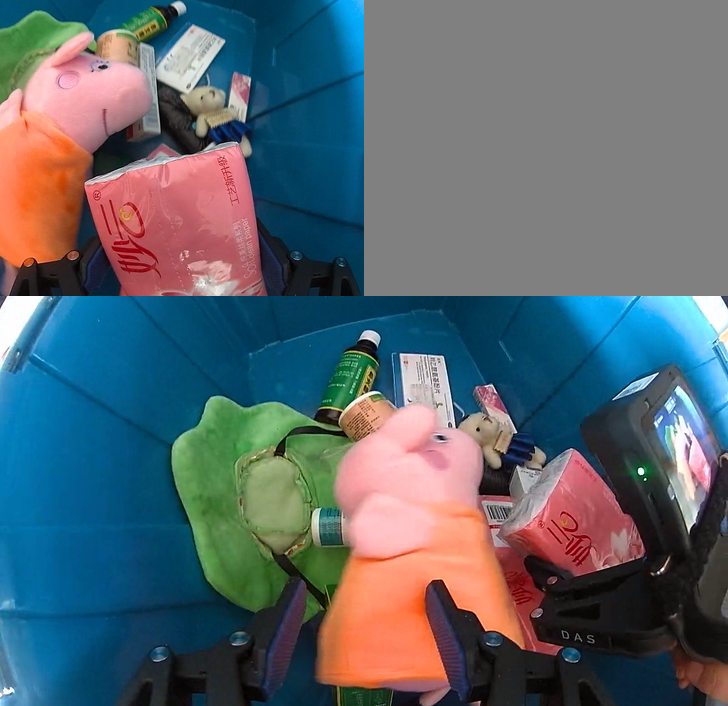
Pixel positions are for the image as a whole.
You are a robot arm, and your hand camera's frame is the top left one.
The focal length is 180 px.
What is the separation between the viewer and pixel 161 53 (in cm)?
23.0

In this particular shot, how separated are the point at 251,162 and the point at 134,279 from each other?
17.1 centimetres

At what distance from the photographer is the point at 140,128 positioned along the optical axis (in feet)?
0.628

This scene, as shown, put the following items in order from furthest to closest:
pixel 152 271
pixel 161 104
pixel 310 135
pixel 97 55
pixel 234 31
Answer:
pixel 234 31 → pixel 161 104 → pixel 97 55 → pixel 310 135 → pixel 152 271

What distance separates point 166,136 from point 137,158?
0.153ft

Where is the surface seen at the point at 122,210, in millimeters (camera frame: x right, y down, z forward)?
(-29, 30, 77)

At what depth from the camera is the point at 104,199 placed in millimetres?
78

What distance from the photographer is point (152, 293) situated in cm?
7.1

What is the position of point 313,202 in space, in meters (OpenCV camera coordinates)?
(0.092, 0.034, 0.092)

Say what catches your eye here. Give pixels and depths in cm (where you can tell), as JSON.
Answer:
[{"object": "bin wall", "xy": [331, 119], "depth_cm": 9.1}, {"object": "pig", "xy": [81, 96]}, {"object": "small teddy bear", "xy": [211, 104], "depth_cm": 21.1}, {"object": "pink tissue pack", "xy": [177, 246], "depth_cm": 7.6}]

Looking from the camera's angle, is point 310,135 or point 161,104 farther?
point 161,104

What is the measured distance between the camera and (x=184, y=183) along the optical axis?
0.080 metres

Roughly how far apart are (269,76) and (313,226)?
179 mm

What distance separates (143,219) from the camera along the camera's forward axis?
7.7 centimetres

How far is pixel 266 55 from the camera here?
203 millimetres

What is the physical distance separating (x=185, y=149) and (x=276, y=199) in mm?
125

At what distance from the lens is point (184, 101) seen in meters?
0.216

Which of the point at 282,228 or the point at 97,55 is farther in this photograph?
the point at 97,55
